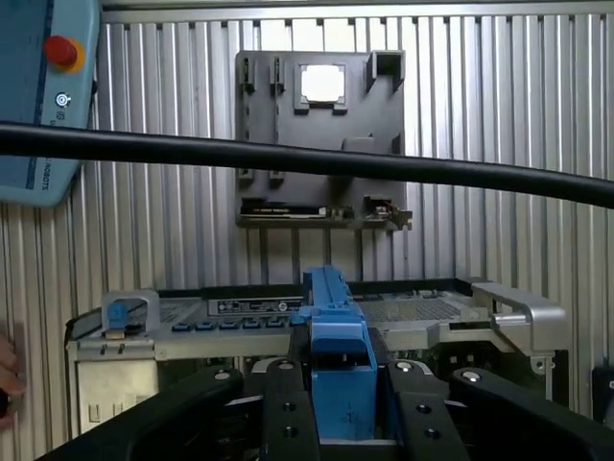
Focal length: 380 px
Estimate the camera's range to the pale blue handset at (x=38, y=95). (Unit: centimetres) About 43 cm.
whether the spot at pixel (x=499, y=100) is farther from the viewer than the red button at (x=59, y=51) Yes
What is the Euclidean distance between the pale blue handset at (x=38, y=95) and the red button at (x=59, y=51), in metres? Around 0.06 m.
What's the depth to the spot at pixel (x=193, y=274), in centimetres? 47 cm.
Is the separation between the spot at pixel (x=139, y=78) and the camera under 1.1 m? Yes
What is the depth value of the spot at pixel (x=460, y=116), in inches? Its depth is about 19 in.
